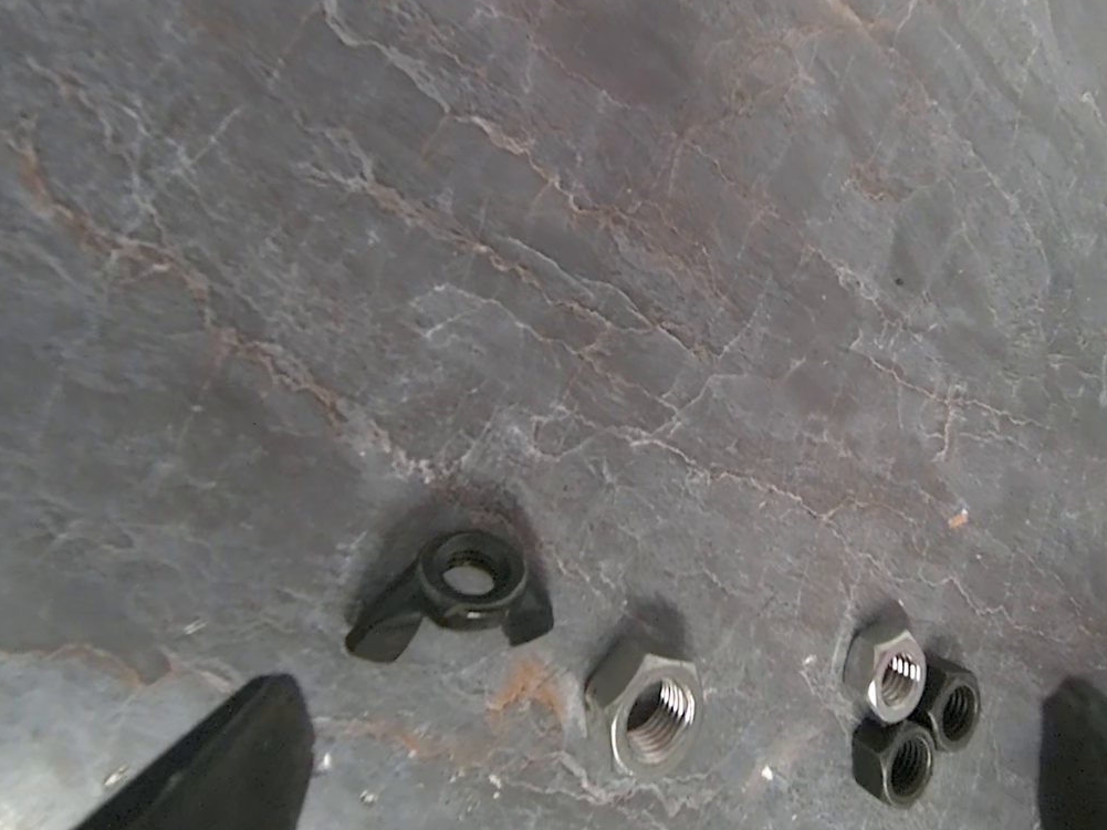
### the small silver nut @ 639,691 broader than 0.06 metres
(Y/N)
N.

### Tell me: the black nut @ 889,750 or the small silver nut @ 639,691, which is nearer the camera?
The small silver nut.

